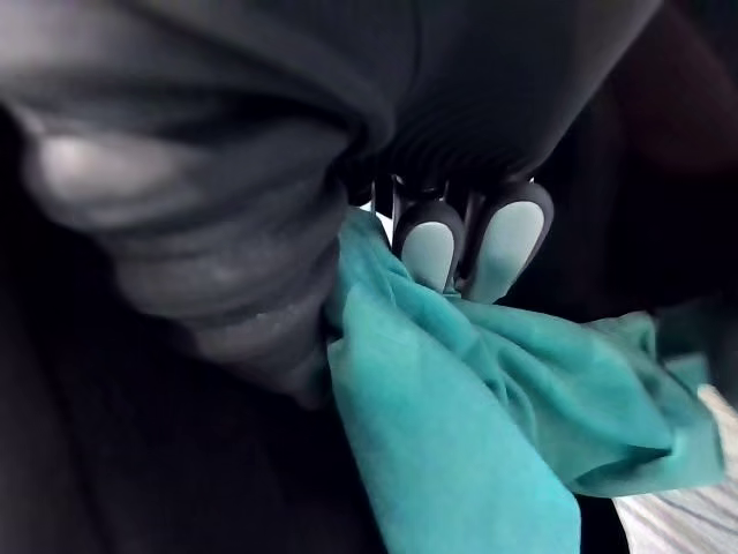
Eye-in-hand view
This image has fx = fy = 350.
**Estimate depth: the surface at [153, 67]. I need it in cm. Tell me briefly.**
3.7 cm from the camera.

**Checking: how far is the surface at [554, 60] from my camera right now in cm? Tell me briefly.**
Estimated at 6.0 cm.

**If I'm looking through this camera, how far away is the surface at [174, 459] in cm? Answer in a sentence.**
I'd estimate 7.0 cm.

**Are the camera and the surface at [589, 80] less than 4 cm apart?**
nope

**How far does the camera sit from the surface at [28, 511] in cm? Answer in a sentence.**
It's about 5.3 cm away.

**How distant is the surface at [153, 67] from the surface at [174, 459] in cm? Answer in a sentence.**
My estimate is 6.9 cm.

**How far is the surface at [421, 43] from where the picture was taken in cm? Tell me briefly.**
About 5.2 cm.

